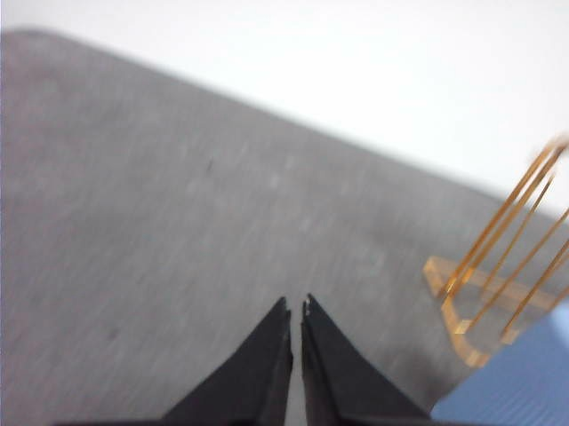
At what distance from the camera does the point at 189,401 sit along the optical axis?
7.4 centimetres

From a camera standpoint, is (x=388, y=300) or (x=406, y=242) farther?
(x=406, y=242)

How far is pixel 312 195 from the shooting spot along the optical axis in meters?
0.445

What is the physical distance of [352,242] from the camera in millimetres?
393

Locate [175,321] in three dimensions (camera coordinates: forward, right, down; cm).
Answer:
(25.3, -7.5, 6.8)

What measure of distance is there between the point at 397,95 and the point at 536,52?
0.220 m

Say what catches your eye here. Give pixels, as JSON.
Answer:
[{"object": "rack", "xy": [498, 267]}]

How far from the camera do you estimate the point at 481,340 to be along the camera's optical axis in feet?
1.095

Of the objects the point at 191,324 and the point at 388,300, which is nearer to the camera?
the point at 191,324

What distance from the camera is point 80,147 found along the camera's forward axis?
1.227 ft

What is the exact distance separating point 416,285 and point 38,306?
29.1cm

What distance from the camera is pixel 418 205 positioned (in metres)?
0.514

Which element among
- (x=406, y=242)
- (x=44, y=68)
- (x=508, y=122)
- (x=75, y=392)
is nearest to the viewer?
(x=75, y=392)

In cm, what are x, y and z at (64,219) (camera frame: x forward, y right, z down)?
(29.3, -16.7, 0.5)

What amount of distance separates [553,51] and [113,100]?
0.656m

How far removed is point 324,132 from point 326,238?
11.44 inches

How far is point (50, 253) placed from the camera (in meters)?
0.264

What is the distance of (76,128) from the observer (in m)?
0.399
